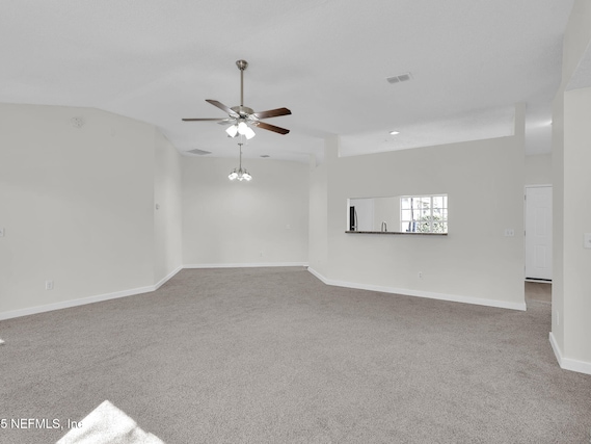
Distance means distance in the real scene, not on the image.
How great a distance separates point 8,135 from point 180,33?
10.3 ft

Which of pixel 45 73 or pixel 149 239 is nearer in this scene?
pixel 45 73

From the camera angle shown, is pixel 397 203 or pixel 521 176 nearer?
pixel 521 176

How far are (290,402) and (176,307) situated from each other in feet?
9.80

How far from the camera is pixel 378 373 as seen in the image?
2.57 meters

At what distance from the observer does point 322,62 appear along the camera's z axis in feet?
11.1

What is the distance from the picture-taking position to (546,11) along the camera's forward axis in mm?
2536

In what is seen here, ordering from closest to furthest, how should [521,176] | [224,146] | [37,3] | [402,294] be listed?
[37,3], [521,176], [402,294], [224,146]

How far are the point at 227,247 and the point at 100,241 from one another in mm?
3803

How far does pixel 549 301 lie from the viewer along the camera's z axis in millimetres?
5021

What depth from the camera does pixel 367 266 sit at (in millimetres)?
5833

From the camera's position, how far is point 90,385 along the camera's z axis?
8.04 feet

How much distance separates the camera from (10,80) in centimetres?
372

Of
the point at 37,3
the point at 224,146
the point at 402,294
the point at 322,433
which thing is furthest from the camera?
the point at 224,146

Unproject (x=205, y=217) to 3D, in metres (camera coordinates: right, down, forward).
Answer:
(-2.35, -0.11, 8.47)

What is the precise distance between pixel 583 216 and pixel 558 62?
1.84 metres

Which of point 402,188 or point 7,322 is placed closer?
point 7,322

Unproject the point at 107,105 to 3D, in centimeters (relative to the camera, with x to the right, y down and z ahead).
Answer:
(-271, -168, 473)

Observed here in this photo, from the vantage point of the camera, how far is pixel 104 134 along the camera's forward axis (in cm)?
504

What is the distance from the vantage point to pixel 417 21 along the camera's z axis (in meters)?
2.68

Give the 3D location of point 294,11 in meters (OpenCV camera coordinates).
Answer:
(-0.01, -1.67, 2.57)

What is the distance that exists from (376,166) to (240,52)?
10.9 ft

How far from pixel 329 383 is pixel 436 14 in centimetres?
302
